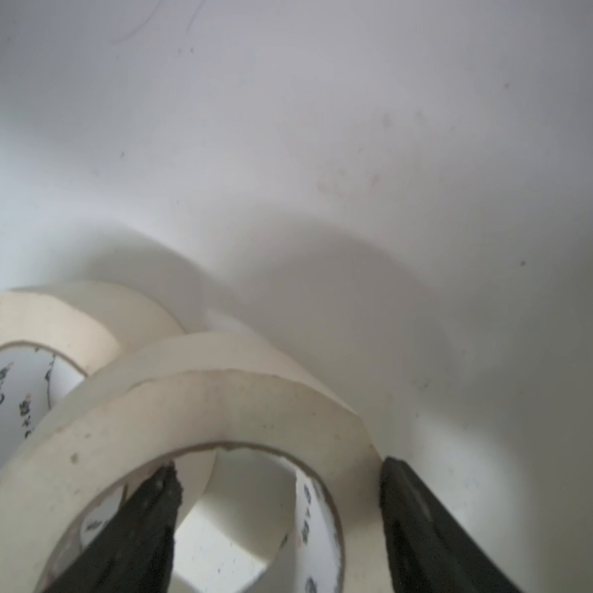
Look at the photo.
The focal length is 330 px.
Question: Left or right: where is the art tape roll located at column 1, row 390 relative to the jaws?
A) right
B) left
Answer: B

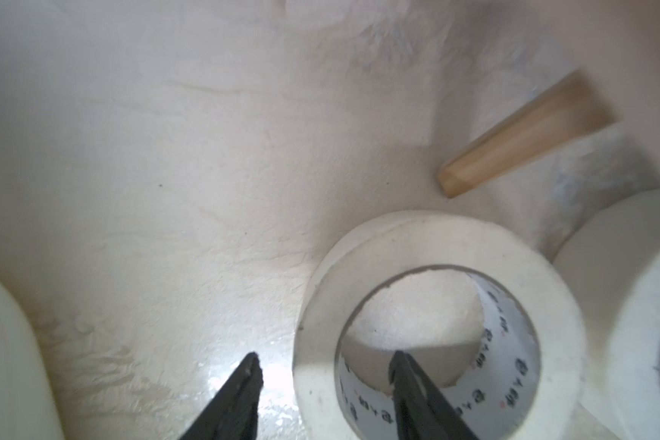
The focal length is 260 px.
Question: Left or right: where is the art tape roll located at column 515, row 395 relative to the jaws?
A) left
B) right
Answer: B

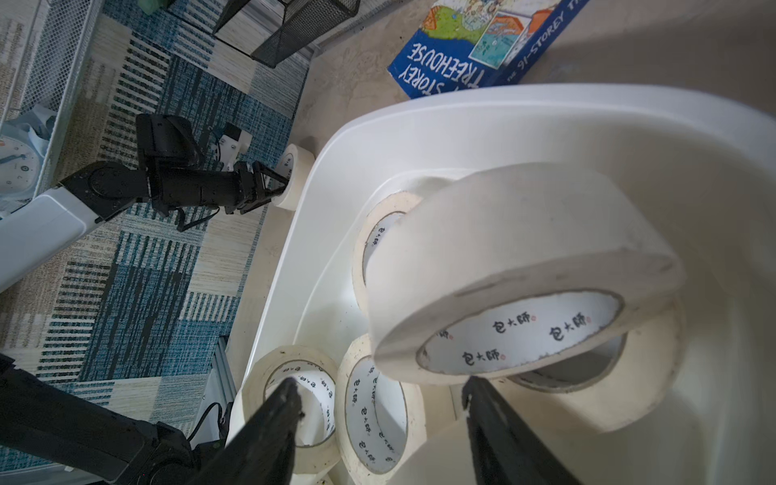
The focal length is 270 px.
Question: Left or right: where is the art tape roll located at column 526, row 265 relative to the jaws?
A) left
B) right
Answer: B

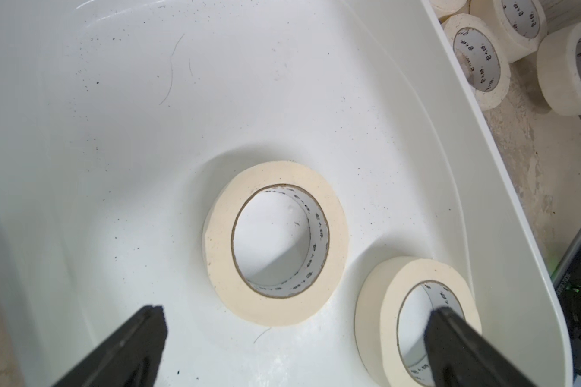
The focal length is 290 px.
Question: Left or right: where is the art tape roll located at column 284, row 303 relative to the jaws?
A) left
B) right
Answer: A

